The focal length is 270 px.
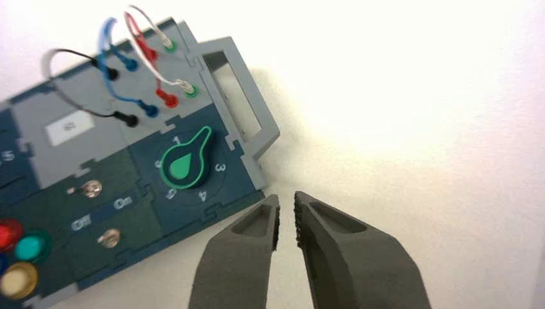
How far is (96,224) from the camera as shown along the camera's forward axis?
0.275 metres

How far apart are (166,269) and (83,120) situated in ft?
0.654

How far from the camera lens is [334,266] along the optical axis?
0.267 ft

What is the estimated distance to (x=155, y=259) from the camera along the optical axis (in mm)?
341

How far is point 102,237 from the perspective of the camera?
0.273 metres

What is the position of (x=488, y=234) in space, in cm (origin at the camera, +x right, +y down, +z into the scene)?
(27.2, 9.7, 33.5)

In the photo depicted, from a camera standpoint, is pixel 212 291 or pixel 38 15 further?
pixel 38 15

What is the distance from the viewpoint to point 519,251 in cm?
33.1

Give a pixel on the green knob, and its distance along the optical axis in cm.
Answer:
(184, 164), 26.0 cm

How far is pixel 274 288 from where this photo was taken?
0.338 m

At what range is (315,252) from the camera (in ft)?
0.358

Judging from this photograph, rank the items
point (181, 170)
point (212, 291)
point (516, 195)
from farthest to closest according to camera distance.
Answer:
1. point (516, 195)
2. point (181, 170)
3. point (212, 291)

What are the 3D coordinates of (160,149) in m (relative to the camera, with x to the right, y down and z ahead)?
(-0.111, -0.007, 0.281)

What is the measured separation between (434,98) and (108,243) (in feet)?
1.380

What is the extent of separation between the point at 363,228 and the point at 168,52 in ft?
0.922

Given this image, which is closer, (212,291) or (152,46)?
(212,291)

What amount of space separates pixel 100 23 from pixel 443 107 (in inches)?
18.85

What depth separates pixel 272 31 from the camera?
375 mm
